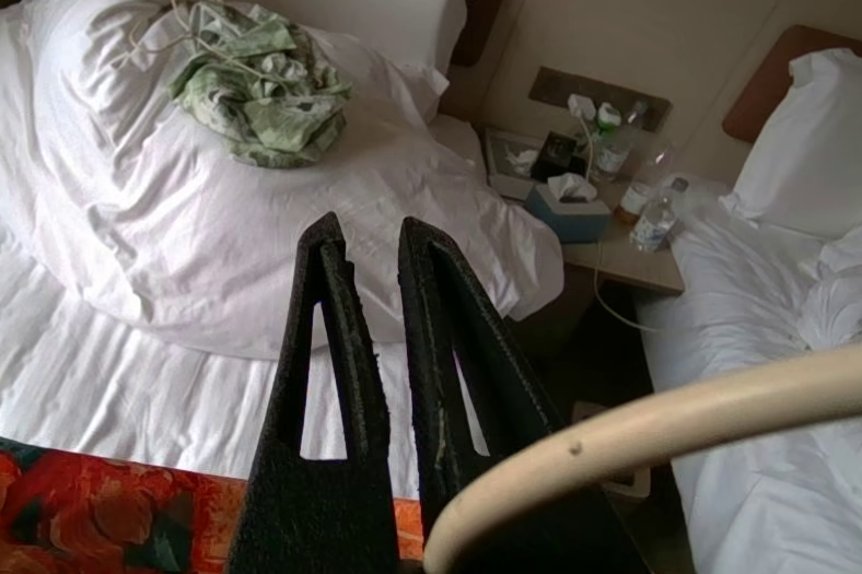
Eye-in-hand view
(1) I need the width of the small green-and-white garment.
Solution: about 294 millimeters
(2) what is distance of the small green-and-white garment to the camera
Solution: about 1000 millimeters
